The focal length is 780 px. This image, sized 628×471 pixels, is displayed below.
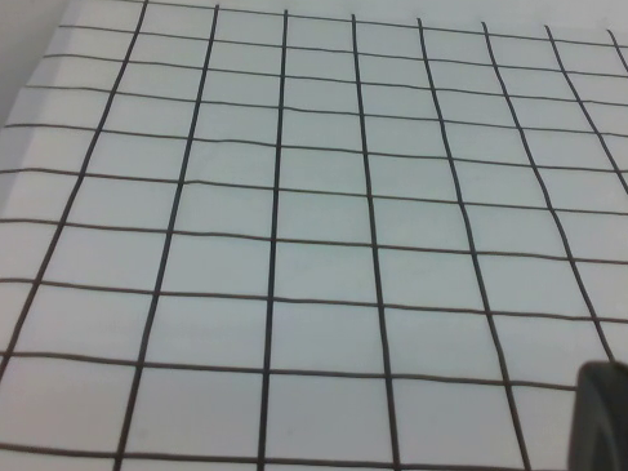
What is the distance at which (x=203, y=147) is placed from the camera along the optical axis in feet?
1.641

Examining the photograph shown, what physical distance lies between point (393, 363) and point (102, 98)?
0.280 metres

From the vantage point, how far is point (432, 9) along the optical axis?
67.8cm

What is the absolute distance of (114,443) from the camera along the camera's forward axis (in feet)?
1.117

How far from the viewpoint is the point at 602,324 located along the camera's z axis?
0.424 meters

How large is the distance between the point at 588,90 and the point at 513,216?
20.9 centimetres

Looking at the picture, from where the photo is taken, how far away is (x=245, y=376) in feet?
1.220

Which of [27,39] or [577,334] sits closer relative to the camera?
[577,334]

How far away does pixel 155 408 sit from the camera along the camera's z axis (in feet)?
1.156

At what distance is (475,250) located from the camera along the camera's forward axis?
45.7 centimetres

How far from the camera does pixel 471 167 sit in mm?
518

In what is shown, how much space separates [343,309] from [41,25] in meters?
0.415

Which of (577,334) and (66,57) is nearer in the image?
(577,334)

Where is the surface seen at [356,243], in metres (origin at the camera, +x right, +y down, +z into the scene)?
(0.024, 0.004, 0.447)

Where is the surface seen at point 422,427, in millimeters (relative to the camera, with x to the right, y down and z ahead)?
(49, 88, 358)

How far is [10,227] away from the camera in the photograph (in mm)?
425

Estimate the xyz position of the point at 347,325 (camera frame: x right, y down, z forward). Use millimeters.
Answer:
(17, 46, 398)

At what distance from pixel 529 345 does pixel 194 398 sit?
0.554 ft

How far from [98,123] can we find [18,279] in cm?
14.4

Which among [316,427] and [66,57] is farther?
[66,57]

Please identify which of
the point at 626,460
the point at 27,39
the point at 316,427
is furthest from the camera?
the point at 27,39

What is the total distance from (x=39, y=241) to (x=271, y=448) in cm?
17.1

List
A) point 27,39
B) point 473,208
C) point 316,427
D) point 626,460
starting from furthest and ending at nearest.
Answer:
point 27,39, point 473,208, point 316,427, point 626,460
